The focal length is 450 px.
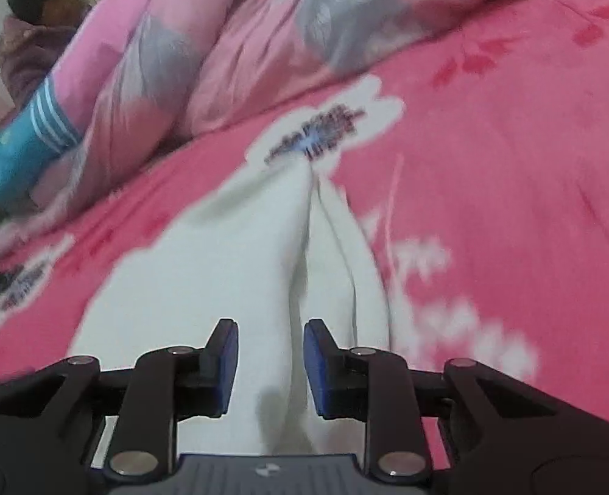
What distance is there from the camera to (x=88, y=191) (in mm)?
802

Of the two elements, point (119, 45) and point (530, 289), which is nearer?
point (530, 289)

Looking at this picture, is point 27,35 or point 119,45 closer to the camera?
point 119,45

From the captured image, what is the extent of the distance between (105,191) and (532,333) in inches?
32.39

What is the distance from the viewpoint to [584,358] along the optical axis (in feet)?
0.48

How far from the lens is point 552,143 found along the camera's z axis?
0.836 feet

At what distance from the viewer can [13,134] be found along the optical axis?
0.81 metres

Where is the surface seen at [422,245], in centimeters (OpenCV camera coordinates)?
(6.8, -0.1, 25.3)

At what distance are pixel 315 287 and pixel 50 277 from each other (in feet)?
1.97

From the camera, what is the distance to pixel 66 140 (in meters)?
0.80

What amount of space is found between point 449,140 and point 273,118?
35.4cm

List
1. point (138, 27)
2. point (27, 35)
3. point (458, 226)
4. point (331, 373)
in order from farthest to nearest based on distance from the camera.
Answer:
1. point (27, 35)
2. point (138, 27)
3. point (458, 226)
4. point (331, 373)

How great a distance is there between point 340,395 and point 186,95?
775mm

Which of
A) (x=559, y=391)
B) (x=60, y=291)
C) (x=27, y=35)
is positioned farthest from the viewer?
(x=27, y=35)

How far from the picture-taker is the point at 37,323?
52.6 centimetres

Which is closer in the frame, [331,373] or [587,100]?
[331,373]

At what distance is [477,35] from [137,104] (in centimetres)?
57.9

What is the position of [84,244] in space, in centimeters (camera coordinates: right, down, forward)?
(-35.8, -0.2, 68.1)

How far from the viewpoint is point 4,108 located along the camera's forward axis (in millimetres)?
1488

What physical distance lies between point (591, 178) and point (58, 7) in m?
1.33

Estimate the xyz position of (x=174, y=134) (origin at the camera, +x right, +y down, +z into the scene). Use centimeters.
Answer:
(-24.9, -21.7, 82.8)

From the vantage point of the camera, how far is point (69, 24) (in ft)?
3.46

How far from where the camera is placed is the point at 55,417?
0.06 meters
